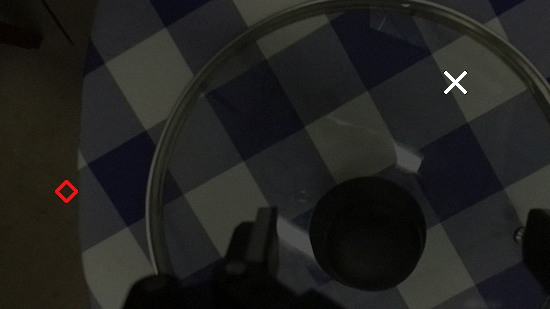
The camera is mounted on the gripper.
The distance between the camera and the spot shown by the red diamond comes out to 1.08 m.
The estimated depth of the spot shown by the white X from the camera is 0.25 m.
